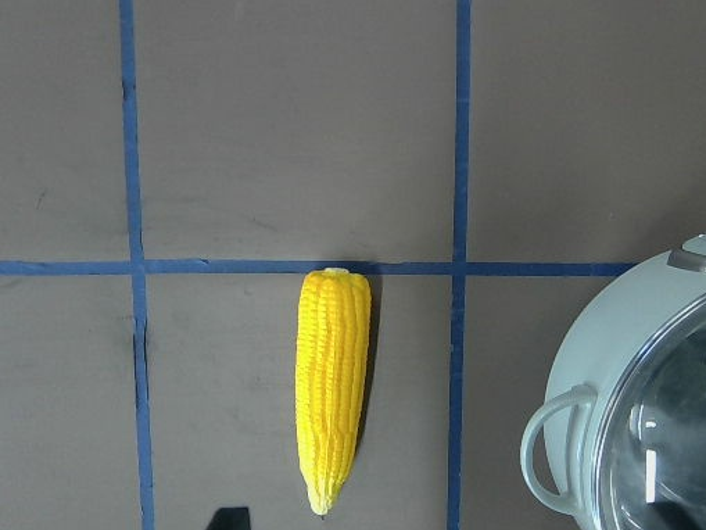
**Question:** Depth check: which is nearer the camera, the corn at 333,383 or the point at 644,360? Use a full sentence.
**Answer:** Weighing the corn at 333,383 against the point at 644,360 for camera distance, the nearer is the point at 644,360.

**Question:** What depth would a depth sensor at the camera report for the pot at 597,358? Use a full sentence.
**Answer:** The estimated depth of the pot at 597,358 from the camera is 38.0 cm.

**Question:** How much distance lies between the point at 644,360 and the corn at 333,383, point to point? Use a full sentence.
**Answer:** Measured point to point, the point at 644,360 and the corn at 333,383 are 20.3 cm apart.

